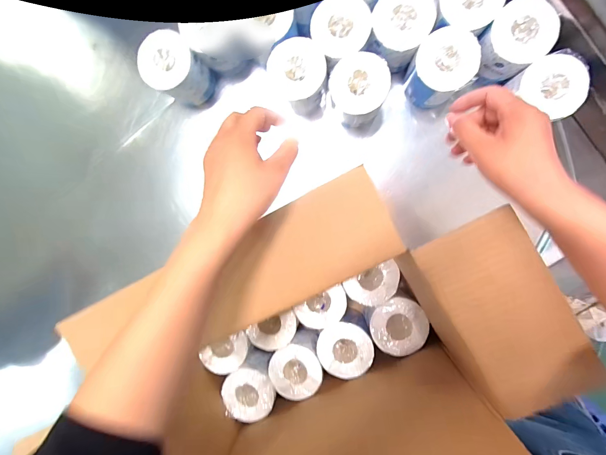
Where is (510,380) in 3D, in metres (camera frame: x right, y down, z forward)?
(0.201, 0.148, 0.303)

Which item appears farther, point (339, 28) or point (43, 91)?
point (43, 91)

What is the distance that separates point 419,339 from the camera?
0.527 m

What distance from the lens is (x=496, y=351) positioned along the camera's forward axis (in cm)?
30.9

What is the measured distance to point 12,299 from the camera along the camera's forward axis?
1.187m

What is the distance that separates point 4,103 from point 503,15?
5.129 ft

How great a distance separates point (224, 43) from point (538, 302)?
2.037ft

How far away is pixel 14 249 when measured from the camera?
1.198 m

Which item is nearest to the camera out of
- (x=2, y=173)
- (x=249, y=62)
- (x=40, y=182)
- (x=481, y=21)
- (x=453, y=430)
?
(x=453, y=430)

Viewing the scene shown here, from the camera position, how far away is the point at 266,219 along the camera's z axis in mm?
333

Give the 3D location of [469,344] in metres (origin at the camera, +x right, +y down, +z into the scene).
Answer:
(0.167, 0.117, 0.315)

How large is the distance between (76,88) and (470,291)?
5.671 feet

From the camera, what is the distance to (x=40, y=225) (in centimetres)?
129.4

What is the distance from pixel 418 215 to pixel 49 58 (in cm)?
162.7

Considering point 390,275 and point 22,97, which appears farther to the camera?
point 22,97

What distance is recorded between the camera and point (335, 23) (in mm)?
520

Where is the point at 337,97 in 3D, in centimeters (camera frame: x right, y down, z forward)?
(5.9, -22.1, 53.1)

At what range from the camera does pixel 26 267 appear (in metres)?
1.233

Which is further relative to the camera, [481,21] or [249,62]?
[249,62]

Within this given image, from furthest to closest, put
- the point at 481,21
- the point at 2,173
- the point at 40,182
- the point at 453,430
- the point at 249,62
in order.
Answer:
the point at 40,182 > the point at 2,173 > the point at 249,62 > the point at 481,21 > the point at 453,430

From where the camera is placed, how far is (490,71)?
1.793 feet

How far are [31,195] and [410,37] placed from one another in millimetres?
1470

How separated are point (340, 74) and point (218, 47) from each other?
23.8cm
